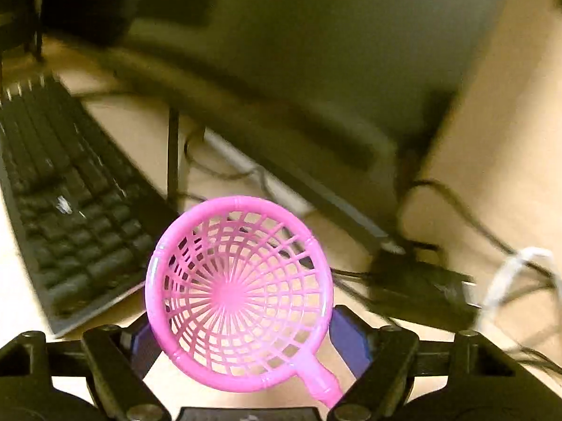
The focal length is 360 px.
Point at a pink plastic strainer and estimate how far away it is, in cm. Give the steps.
Pixel: (239, 292)
Endpoints: (232, 196), (246, 392)
Apparent span = √((246 − 232)² + (392 − 196)²) = 196 px
Physical span ≈ 6.7 cm
Depth = focal length × physical span ÷ apparent span = 360 × 6.7 ÷ 196 = 12.3 cm
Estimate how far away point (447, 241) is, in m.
0.301
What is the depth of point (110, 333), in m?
0.092
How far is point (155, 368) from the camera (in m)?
0.192
